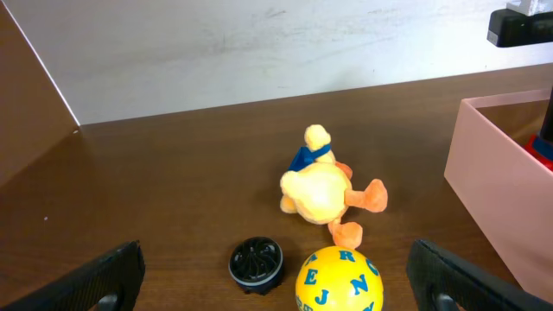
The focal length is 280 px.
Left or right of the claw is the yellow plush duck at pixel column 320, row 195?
Right.
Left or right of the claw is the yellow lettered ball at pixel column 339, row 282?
Right.
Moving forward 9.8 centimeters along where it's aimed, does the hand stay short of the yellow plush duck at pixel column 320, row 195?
Yes.
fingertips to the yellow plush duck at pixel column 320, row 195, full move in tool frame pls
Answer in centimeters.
Right 4.3 centimeters, down 8.9 centimeters, forward 16.8 centimeters.
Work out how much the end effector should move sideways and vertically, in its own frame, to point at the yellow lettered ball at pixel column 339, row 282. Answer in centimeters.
Right 4.6 centimeters, down 10.2 centimeters.
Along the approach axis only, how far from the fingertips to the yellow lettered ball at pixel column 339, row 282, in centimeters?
7.3 centimeters.
